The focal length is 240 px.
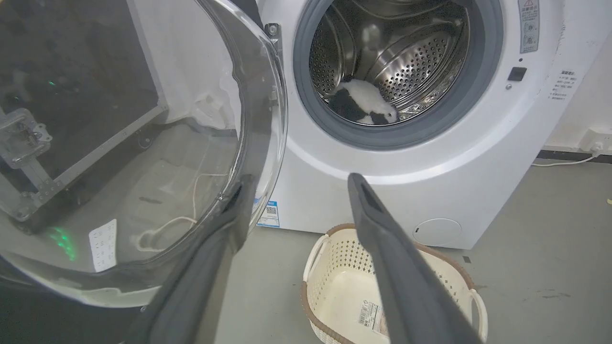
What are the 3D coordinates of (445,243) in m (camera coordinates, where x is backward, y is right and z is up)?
(-0.610, 0.375, -0.207)

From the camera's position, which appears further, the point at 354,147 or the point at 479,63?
the point at 354,147

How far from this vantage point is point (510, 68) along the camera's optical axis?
0.365 meters

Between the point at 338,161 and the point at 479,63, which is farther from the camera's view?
the point at 338,161

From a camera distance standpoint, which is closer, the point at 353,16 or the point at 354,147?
the point at 354,147

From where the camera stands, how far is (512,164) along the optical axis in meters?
0.442

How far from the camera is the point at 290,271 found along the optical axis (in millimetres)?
609

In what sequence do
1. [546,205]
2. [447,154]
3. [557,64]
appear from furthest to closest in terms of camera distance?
[546,205]
[447,154]
[557,64]

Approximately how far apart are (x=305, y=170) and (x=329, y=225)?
0.193 m

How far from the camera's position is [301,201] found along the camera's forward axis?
1.972 ft

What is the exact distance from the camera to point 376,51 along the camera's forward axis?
2.336 feet

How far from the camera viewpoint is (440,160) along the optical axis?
0.481m

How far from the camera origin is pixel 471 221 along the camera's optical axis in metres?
0.549

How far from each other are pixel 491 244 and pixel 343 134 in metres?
0.570

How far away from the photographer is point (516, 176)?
455mm

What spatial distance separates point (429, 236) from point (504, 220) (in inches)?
13.06

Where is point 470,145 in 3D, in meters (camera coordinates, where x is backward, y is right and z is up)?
(-0.452, 0.329, 0.039)

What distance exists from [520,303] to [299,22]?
0.784 m

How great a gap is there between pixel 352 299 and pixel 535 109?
0.522m

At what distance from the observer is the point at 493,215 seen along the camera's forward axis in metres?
0.526

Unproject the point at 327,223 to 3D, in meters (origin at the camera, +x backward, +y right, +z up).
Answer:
(-0.634, 0.065, -0.157)

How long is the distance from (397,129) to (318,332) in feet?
1.388

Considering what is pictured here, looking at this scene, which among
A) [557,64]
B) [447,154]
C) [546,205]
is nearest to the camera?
[557,64]
